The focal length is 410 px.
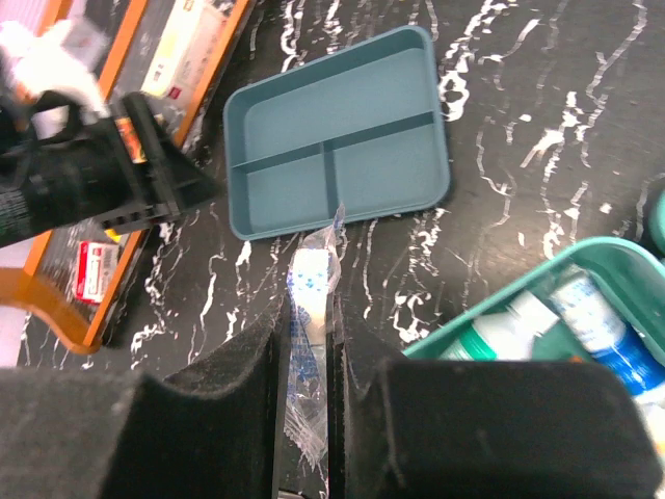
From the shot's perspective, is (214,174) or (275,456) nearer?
(275,456)

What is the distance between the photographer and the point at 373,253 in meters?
0.366

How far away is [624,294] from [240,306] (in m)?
0.334

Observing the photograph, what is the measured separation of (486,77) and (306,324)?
0.944 feet

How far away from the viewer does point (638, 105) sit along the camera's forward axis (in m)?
0.285

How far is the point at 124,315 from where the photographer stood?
1.673 ft

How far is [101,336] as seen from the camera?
20.15 inches

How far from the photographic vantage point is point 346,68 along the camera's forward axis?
38.6 centimetres

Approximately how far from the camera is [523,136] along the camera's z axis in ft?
1.040

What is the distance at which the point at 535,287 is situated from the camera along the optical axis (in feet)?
0.929

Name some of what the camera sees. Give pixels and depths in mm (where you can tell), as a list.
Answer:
- clear sachet (312, 276)
- divided tray (338, 136): 368 mm

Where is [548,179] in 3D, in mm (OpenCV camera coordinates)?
(163, -56, 307)

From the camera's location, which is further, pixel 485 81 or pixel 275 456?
pixel 485 81

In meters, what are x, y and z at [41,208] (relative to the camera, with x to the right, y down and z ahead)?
(-0.184, -0.028, 0.255)

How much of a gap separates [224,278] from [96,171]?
18.5 cm

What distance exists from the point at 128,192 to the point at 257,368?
0.272 metres

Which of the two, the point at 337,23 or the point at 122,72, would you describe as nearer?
the point at 337,23

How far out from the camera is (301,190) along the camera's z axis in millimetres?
402
